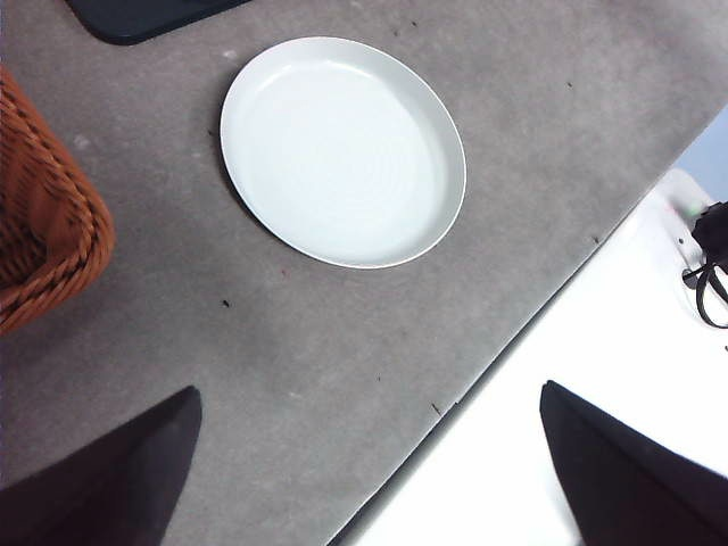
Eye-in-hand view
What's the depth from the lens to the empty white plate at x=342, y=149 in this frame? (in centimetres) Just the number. 39.3
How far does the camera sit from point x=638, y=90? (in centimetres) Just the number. 54.3
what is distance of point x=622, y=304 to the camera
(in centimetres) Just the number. 44.7
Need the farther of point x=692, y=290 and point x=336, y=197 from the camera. point x=692, y=290
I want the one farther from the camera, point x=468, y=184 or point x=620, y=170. point x=620, y=170
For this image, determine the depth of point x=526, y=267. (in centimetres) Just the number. 42.4
